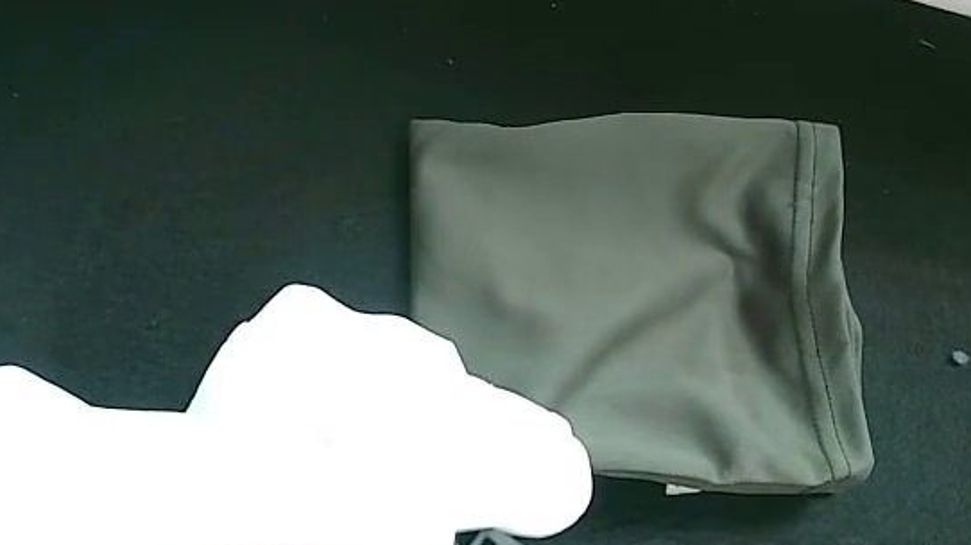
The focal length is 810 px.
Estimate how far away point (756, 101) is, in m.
0.38
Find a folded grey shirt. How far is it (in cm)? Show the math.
Position in the image: (629, 293)
Edges: (411, 303), (851, 303)
Span in the image = 851 - 411 = 440 px
True span: about 17.1 cm
Depth = focal length * true span / span in the image = 810 * 17.1 / 440 = 31.5 cm
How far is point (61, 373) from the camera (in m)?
0.29
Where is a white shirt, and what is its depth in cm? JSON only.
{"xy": [378, 454], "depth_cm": 12.5}
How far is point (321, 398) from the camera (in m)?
0.13
